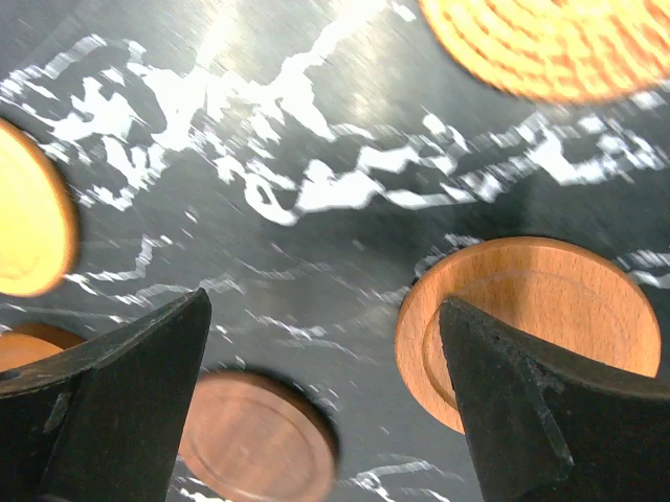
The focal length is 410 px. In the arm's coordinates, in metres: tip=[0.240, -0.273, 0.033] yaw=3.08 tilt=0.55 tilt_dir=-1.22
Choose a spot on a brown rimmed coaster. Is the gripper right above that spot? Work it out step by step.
Brown rimmed coaster: at (550, 288)
Where the gripper would land: (333, 285)
Offset right in the picture ≈ 0.075 m
Offset up in the picture ≈ 0.012 m
Picture right, in the arm's axes = (cos(yaw), sin(yaw)) = (cos(3.08), sin(3.08)) = (-0.998, 0.062)
Picture up, in the arm's axes = (-sin(yaw), cos(yaw)) = (-0.062, -0.998)
Move = offset right × picture right + offset up × picture up = 0.075 × (-0.998, 0.062) + 0.012 × (-0.062, -0.998) = (-0.076, -0.007) m
Goal = tip + move = (0.240, -0.273) + (-0.076, -0.007) = (0.164, -0.280) m
Length of the move = √((-0.076)² + (-0.007)²) = 0.076 m
Lined up (within 0.02 m)? 0.076 ≥ 0.02, so no
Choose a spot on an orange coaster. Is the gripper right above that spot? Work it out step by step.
Orange coaster: at (38, 229)
Where the gripper would land: (333, 285)
Offset right in the picture ≈ -0.137 m
Offset up in the picture ≈ 0.014 m
Picture right, in the arm's axes = (cos(yaw), sin(yaw)) = (cos(3.08), sin(3.08)) = (-0.998, 0.062)
Picture up, in the arm's axes = (-sin(yaw), cos(yaw)) = (-0.062, -0.998)
Move = offset right × picture right + offset up × picture up = -0.137 × (-0.998, 0.062) + 0.014 × (-0.062, -0.998) = (0.136, -0.022) m
Goal = tip + move = (0.240, -0.273) + (0.136, -0.022) = (0.376, -0.295) m
Length of the move = √(0.136² + (-0.022)²) = 0.138 m
Lined up (within 0.02 m)? 0.138 ≥ 0.02, so no
